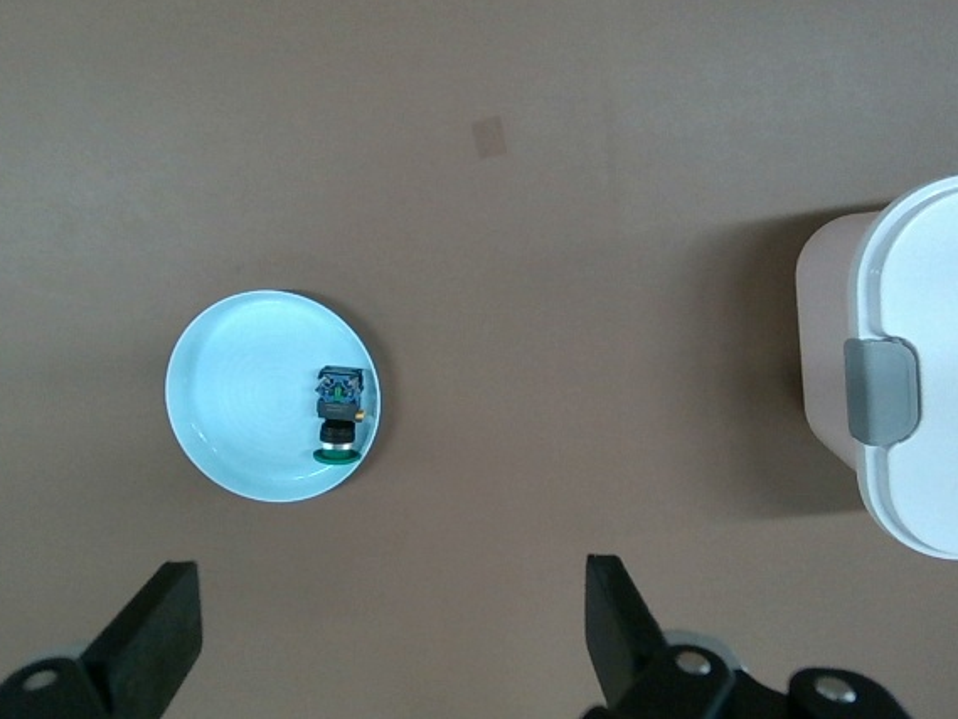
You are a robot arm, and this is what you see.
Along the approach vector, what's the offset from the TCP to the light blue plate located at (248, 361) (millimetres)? ~401 mm
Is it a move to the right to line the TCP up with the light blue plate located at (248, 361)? no
